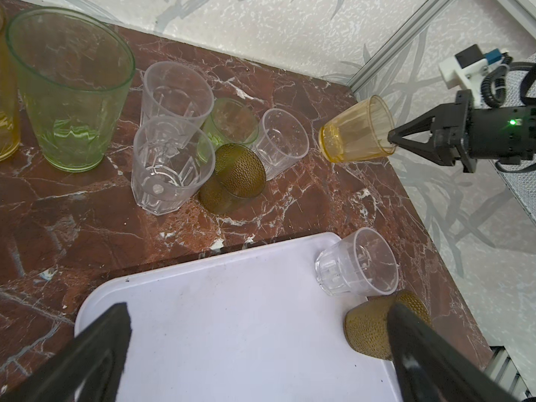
With depth held fixed, what translation aligns the gripper with the lilac tray @ (233, 321)? Answer: That's 1.2 inches to the left and 7.6 inches down.
Quick one: depth of the lilac tray @ (233, 321)? Answer: It's 11.9 inches away.
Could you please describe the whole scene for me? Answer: Several clear, green, yellow and brown cups stand on a reddish-brown marbled surface, next to a pale tray with a clear cup and a brown textured cup at its right side. At the upper right, a black robotic gripper is at a yellow cup, with a light patterned wall behind it. Dark, blurry gripper fingers show at the bottom of the view.
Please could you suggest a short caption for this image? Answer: A robotic gripper reaches a yellow cup near a pale tray and an assortment of colored cups.
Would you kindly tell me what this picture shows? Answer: It shows a marbled brown surface with see-through and colored cups, a pale tray, and a black robotic gripper at a yellow cup.
